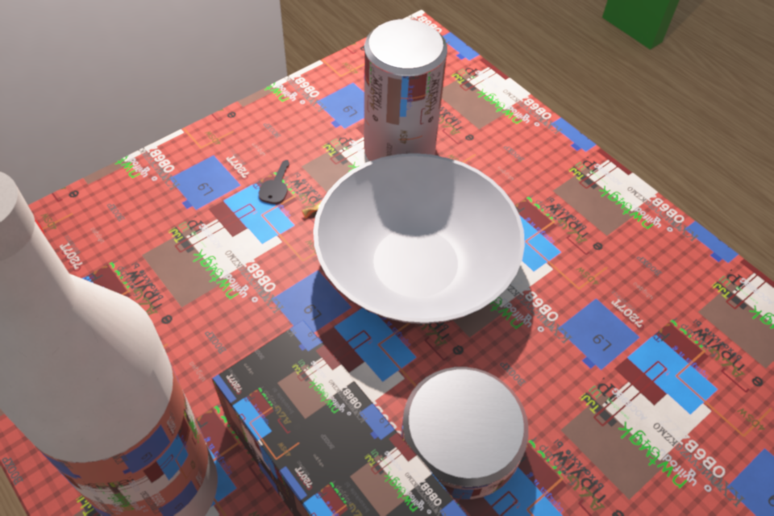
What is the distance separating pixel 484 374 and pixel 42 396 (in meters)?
0.296

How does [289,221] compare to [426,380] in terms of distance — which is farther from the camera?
[289,221]

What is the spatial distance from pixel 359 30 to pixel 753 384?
1.695m

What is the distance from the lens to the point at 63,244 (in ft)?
2.026

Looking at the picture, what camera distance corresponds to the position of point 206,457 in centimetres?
47.2

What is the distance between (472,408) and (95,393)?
0.261 meters

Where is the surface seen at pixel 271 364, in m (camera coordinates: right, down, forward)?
(-0.074, 0.068, 0.481)

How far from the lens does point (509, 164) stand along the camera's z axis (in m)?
0.684

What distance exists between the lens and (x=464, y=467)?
483 millimetres

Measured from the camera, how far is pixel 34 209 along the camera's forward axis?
25.11 inches

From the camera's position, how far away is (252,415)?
46.1cm

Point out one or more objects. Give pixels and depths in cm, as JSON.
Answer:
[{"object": "can", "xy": [402, 89], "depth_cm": 58.6}]

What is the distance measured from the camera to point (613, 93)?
1.940 meters

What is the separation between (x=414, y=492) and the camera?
1.431 ft

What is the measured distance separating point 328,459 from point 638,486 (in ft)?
0.730

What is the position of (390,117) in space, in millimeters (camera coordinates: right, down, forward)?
(3, -115, 613)

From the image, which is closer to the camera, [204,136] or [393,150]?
[393,150]

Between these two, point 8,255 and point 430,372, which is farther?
point 430,372
